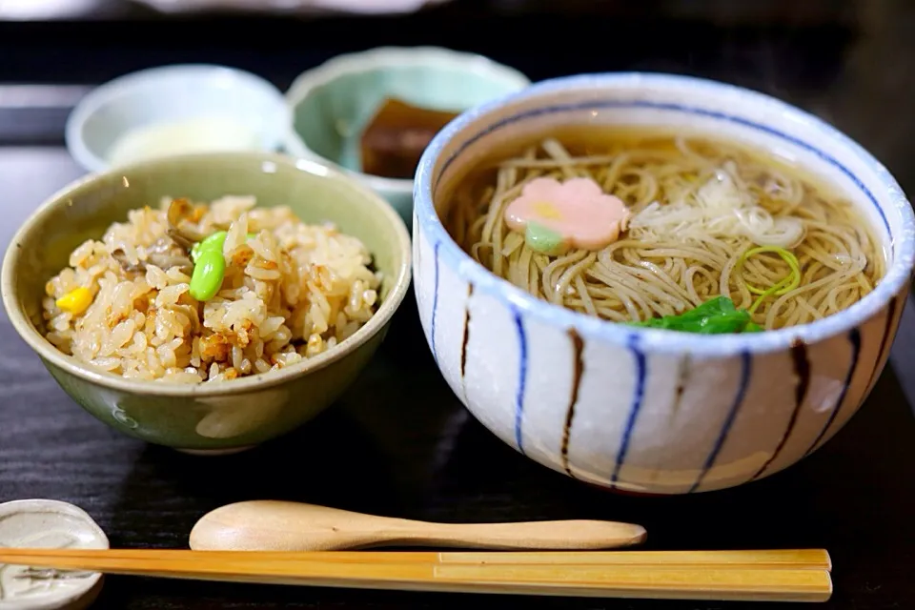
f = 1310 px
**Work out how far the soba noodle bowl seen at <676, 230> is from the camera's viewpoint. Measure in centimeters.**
Looks like 39.1cm.

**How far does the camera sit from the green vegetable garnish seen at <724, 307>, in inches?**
13.8in or so.

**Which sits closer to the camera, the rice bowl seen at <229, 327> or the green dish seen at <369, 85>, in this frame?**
The nearer one is the rice bowl.

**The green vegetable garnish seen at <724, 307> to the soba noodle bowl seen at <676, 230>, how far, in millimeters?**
Somewhere around 46mm.

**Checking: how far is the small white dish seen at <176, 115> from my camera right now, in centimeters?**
Roughly 57.8cm.

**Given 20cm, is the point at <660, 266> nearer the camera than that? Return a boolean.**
false

